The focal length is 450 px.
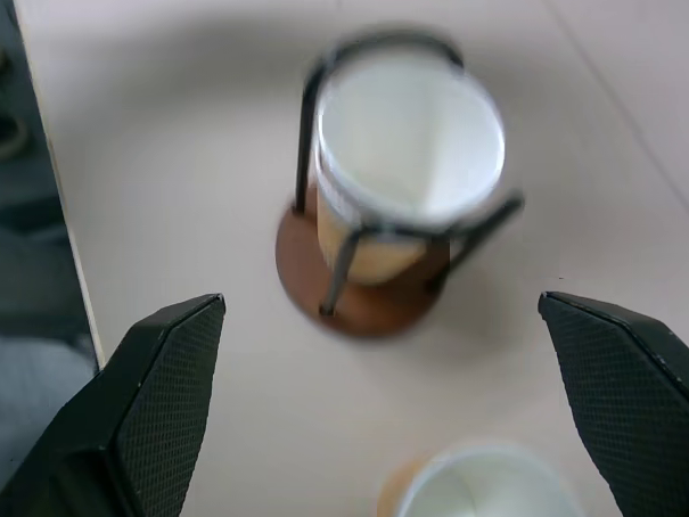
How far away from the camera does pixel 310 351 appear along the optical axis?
0.257 m

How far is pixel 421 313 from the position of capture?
0.871 ft

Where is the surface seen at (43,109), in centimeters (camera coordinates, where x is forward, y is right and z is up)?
(29.0, -19.9, 9.8)

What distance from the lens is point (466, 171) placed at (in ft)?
0.628

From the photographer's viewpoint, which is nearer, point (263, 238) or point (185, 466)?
point (185, 466)

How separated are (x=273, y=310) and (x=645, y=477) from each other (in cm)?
21.2

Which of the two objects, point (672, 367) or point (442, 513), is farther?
point (442, 513)

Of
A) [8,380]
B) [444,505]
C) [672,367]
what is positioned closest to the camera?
[672,367]

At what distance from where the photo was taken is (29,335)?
0.482 meters

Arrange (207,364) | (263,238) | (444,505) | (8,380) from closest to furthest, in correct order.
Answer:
(207,364)
(444,505)
(263,238)
(8,380)

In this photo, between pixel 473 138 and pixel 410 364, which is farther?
pixel 410 364

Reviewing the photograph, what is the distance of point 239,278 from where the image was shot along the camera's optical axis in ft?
0.871

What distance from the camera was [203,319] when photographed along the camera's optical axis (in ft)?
0.290

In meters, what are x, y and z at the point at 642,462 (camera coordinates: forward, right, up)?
(0.070, 0.047, -0.032)

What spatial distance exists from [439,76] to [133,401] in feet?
0.555

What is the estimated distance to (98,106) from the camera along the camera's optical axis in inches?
11.57

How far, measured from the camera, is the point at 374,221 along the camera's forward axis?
6.25 inches

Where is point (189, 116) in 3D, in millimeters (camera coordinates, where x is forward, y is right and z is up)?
(298, -104, 95)

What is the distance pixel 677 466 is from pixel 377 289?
20.5 centimetres

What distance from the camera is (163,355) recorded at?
0.069 m

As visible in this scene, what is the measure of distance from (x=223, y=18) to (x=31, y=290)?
32.5cm

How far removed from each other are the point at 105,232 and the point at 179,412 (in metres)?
0.228

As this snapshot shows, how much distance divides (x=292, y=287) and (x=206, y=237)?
62 millimetres
